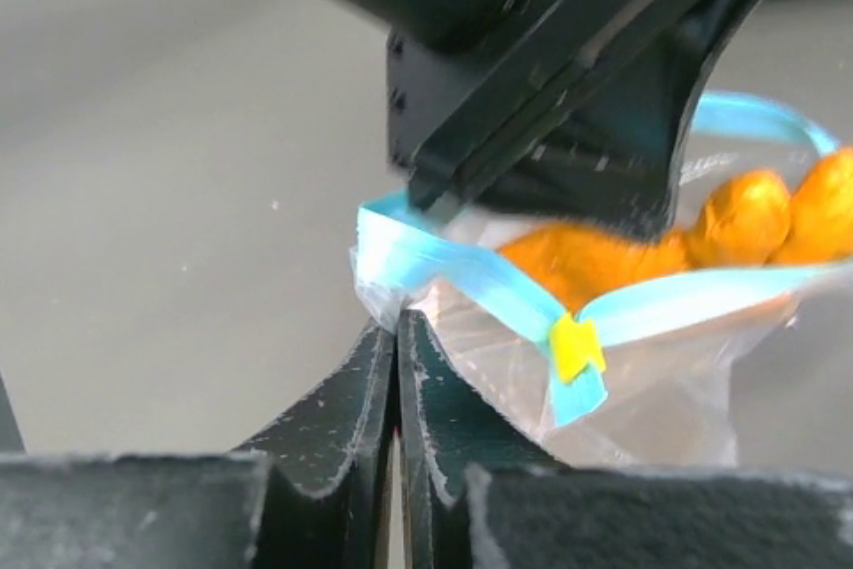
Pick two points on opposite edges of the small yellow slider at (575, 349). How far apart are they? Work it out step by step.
Physical size ≈ 1.5 cm
Edge pixels: (565, 314), (582, 372)
Size in the image = sqrt((582 - 565)^2 + (372 - 314)^2) = 60 px
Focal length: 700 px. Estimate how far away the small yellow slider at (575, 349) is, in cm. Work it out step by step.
Depth = focal length * physical size / size in the image = 700 * 1.5 / 60 = 17.5 cm
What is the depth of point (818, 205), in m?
0.20
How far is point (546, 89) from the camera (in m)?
0.14
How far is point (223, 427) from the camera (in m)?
0.29
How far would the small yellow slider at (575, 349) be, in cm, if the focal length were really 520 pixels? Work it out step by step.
Depth = focal length * physical size / size in the image = 520 * 1.5 / 60 = 13.0 cm
